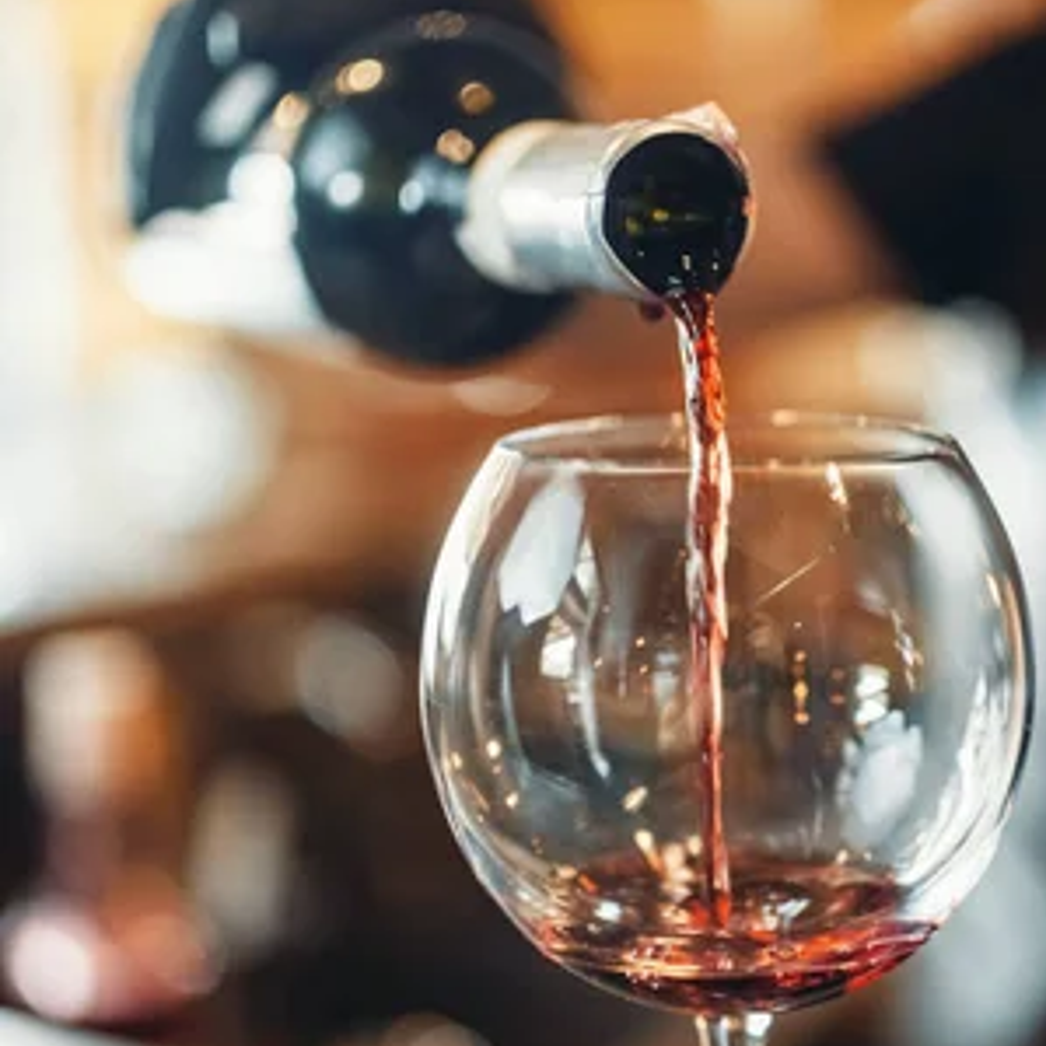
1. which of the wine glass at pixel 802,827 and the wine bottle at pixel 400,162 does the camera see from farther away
The wine bottle.
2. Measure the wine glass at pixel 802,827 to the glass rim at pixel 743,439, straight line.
6.9 centimetres.
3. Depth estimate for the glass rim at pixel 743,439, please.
64.3 centimetres.
